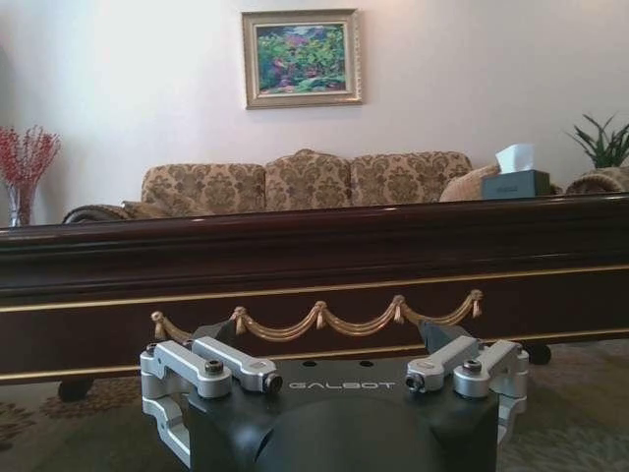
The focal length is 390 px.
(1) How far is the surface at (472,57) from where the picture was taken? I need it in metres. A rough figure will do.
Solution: 2.6 metres
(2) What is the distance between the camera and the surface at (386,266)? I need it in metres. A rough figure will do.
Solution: 0.5 metres
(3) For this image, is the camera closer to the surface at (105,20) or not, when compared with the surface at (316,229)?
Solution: no
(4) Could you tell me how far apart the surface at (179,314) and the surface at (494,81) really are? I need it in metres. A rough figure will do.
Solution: 2.8 metres
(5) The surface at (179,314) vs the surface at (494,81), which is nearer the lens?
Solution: the surface at (179,314)
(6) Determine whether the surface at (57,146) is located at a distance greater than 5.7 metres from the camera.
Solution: no
